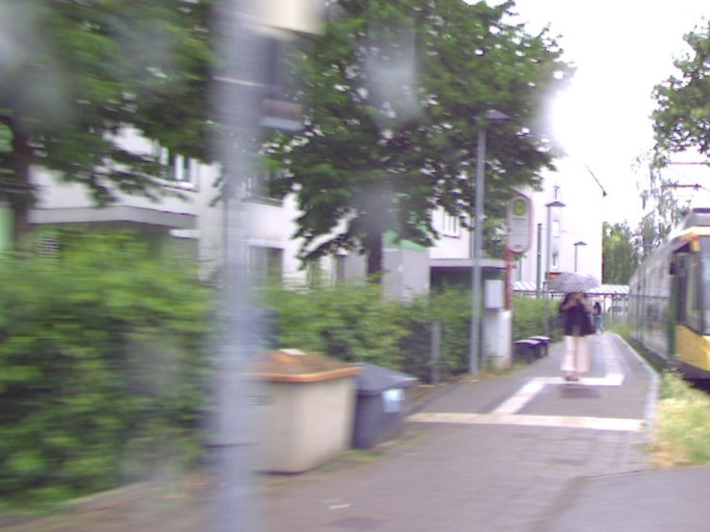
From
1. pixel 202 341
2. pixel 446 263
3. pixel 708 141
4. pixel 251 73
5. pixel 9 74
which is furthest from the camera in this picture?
pixel 446 263

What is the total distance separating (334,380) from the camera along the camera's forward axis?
321 inches

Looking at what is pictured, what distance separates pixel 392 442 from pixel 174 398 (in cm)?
253

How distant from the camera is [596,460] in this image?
27.8 feet

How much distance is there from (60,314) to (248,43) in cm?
370

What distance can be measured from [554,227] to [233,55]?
73.9 meters

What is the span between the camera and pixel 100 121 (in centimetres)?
1118

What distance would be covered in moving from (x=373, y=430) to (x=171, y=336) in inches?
95.3

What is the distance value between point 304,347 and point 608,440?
3.26 m

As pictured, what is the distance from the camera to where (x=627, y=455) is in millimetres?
8667

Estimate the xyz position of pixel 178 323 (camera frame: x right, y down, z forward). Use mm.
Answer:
(-1332, 435, 7516)

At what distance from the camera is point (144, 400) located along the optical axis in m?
7.23

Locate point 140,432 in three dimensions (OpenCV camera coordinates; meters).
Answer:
(-1.58, 1.21, 7.33)

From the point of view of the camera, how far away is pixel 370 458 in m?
8.32

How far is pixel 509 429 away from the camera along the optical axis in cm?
1040

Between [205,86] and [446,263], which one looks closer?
[205,86]

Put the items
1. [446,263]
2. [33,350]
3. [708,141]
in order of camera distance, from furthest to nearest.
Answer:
[446,263], [708,141], [33,350]

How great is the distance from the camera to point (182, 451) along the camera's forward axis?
24.7ft

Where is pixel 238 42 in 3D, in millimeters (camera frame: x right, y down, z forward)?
(-417, -788, 3607)

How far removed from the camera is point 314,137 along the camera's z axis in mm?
18136

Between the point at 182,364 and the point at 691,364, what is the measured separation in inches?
456

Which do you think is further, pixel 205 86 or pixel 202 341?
pixel 205 86

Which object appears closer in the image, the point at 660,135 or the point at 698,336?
the point at 698,336
